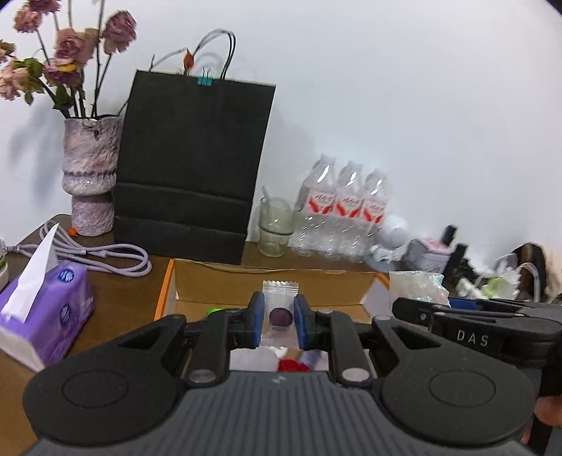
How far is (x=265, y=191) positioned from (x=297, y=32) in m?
0.362

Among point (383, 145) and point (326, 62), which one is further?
point (383, 145)

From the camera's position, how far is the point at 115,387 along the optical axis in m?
0.047

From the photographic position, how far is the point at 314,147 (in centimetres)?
53.7

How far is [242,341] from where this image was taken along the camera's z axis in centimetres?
9.3

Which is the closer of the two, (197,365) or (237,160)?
(197,365)

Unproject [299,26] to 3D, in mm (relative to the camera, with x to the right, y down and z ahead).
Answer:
(41, -433, 416)

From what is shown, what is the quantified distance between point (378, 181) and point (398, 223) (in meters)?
0.110

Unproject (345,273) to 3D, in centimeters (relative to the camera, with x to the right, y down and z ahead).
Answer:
(10.5, 6.0, 40.6)

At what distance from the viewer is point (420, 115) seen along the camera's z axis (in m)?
0.521

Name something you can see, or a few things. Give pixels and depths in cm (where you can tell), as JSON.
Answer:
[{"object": "dark purple sweet", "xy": [280, 316], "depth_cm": 13.4}, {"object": "open cardboard box", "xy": [218, 280], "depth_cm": 36.1}, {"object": "purple tissue pack", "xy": [45, 309]}]

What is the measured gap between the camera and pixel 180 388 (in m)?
0.053

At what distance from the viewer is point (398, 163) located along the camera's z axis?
1.866 feet

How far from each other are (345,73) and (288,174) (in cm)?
26.0

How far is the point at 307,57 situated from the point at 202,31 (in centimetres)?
22.6

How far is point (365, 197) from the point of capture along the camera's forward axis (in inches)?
21.78

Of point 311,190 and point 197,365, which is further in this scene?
point 311,190

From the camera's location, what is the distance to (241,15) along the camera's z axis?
1.289 ft
